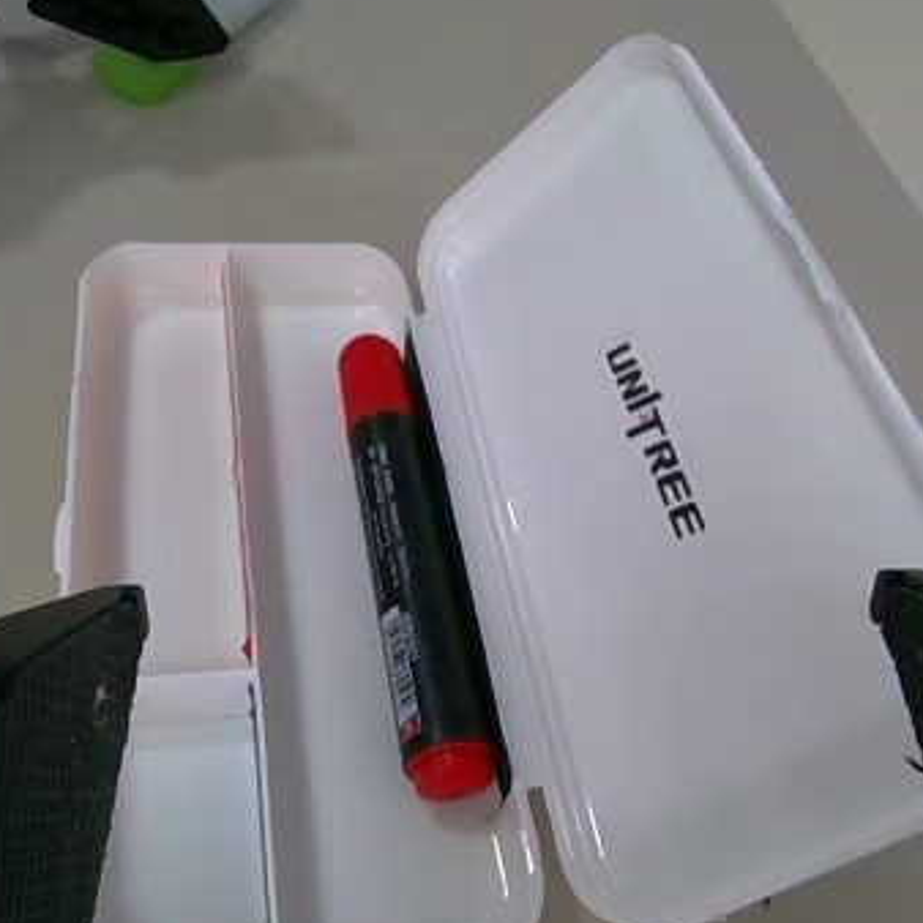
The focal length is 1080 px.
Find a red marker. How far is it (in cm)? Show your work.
Pixel: (408, 569)
Edge pixels: (373, 579), (459, 560)
Size in pixels = sqrt((459 - 373)**2 + (579 - 560)**2) = 88 px
Actual size ~ 1.9 cm
Depth = focal length * actual size / size in pixels = 1080 * 1.9 / 88 = 23.3 cm
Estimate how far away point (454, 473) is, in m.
0.251
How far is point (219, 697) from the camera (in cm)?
21.8
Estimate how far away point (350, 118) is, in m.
0.364
